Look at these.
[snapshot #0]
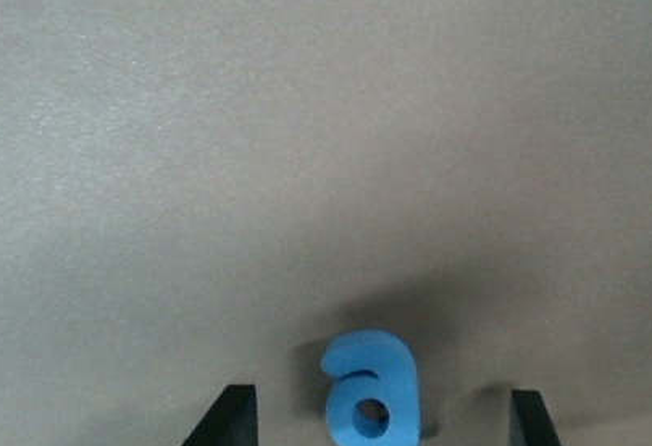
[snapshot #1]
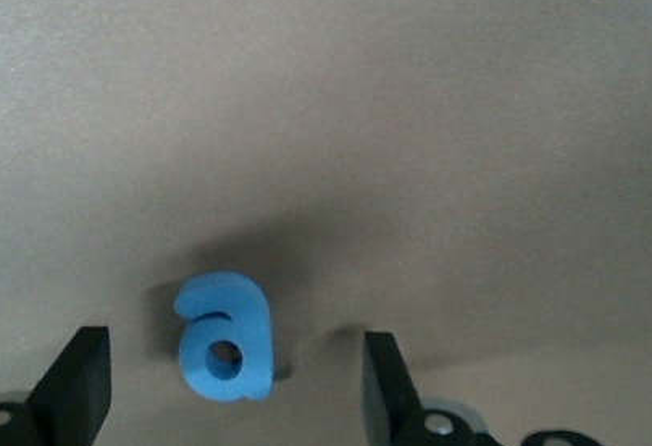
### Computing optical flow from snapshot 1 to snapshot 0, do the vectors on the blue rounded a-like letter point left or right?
right

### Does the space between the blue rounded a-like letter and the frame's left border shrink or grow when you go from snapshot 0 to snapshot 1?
shrink

